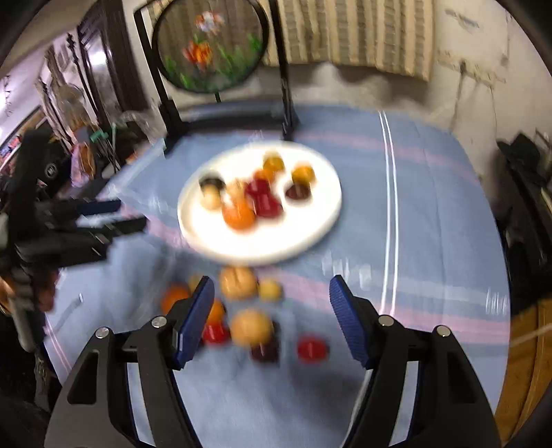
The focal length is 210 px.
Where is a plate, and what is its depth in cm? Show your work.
Position in the image: (271, 241)
Endpoints: (179, 226), (339, 181)
Span in pixels = sqrt((339 - 179)**2 + (226 - 181)**2) = 166 px
Actual span ~ 24.9 cm
Distance from the camera = focal length * actual span / span in pixels = 210 * 24.9 / 166 = 31.5 cm
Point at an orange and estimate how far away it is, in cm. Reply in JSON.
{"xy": [179, 291], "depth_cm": 23.1}
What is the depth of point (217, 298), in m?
0.254
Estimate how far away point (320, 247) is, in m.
0.276
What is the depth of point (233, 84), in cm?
39.8
